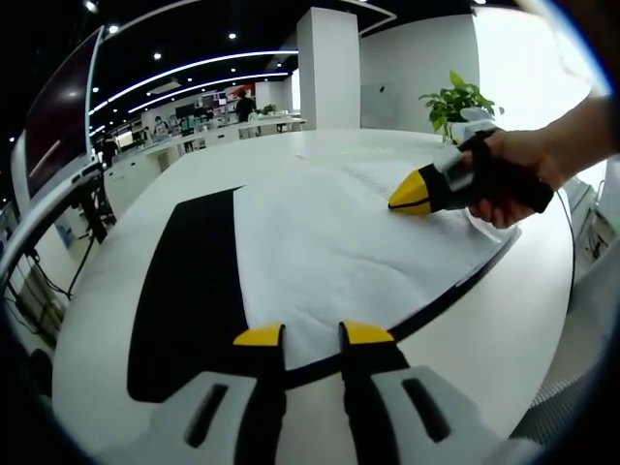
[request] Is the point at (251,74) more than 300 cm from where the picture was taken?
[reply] Yes
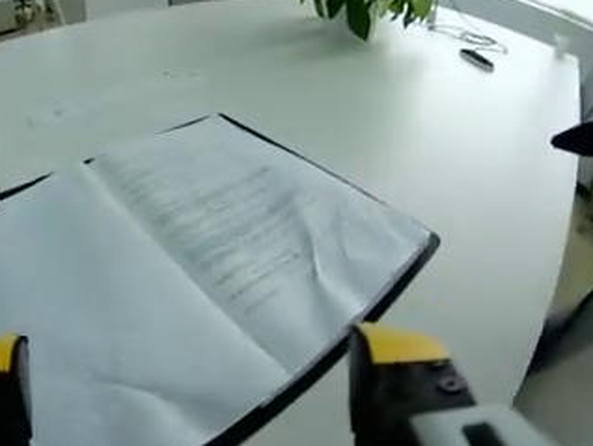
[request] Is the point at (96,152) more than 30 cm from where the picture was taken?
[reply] Yes
